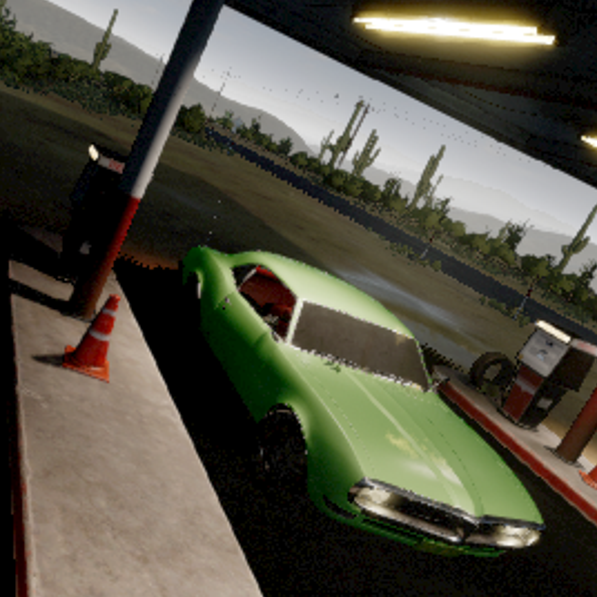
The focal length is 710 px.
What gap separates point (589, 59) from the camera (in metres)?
6.70

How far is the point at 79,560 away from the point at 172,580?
574 millimetres

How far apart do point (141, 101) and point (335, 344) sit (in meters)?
43.8

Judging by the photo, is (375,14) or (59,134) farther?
(59,134)

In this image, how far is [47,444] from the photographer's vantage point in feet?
15.3

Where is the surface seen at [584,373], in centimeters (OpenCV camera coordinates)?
(393, 104, 1131)

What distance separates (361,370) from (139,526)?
3.09 metres

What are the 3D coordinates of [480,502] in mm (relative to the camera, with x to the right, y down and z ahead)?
(1258, 1485, 5684)

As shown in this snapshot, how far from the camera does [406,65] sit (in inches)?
398

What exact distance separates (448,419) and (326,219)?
2566 cm

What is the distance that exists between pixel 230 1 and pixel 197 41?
4161 millimetres

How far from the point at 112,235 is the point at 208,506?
9.82ft

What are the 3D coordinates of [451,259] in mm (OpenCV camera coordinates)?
(7717, -2192, 40689)

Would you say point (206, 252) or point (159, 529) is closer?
point (159, 529)

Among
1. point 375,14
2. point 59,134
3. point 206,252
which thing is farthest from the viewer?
point 59,134

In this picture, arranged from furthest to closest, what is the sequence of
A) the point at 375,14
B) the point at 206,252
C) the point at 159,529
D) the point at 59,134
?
the point at 59,134 > the point at 206,252 > the point at 375,14 > the point at 159,529

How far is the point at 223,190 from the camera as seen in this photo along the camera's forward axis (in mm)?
26369

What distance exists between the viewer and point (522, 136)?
1307 cm

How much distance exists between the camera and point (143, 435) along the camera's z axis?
546cm

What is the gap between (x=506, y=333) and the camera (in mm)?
21622

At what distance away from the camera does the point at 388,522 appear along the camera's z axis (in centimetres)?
543

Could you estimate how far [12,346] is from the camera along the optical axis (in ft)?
18.9
